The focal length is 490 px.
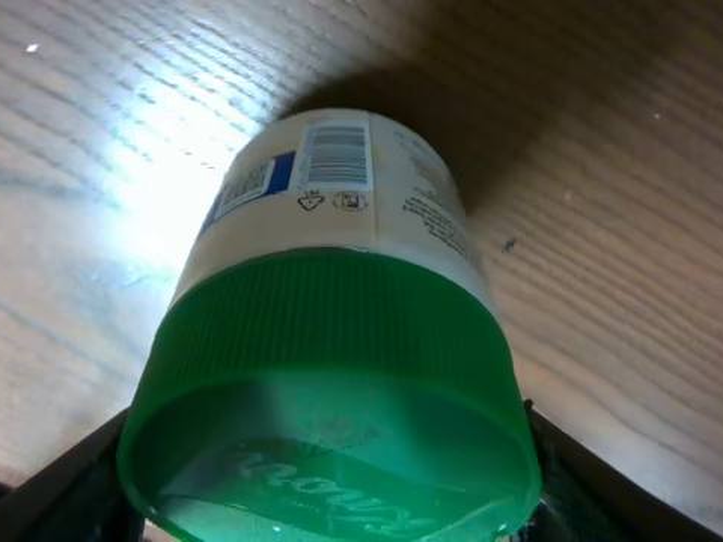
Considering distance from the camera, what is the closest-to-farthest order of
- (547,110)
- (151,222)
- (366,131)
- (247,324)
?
(247,324), (366,131), (547,110), (151,222)

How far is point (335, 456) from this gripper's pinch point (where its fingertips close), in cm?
3.1

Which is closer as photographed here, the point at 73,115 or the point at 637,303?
the point at 73,115

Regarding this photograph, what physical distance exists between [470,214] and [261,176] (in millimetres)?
74

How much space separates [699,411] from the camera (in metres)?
0.186

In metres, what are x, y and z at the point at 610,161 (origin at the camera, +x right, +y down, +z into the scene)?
(0.068, -0.030, 0.140)

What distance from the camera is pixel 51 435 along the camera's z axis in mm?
219

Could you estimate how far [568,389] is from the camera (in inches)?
7.24

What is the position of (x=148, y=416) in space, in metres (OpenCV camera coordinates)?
(-0.028, 0.019, 0.062)

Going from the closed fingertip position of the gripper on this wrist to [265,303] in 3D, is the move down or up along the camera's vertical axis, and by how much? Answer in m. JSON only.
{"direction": "up", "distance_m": 0.030}

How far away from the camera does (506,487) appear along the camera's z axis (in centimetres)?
7.1

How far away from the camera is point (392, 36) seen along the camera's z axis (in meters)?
0.125

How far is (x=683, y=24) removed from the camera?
122 mm

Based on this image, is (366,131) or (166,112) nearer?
(366,131)

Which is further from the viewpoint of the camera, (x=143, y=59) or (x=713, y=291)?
(x=713, y=291)

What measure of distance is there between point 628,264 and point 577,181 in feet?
0.110

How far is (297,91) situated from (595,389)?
14.6 cm

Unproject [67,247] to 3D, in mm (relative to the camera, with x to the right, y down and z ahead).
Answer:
(-104, -8, 163)

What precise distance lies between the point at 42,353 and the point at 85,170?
0.091m

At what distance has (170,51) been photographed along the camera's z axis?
0.128 metres

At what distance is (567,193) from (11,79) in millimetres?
165

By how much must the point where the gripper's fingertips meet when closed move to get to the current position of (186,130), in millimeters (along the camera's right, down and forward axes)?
(-43, -76, 45)

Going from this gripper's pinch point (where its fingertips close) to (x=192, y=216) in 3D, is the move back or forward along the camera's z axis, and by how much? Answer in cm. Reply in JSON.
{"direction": "forward", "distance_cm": 5.9}

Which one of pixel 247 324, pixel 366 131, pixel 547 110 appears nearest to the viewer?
pixel 247 324

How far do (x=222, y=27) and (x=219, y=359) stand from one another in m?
0.100

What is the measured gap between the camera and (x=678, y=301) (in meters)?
0.162

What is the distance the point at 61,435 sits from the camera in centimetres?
21.8
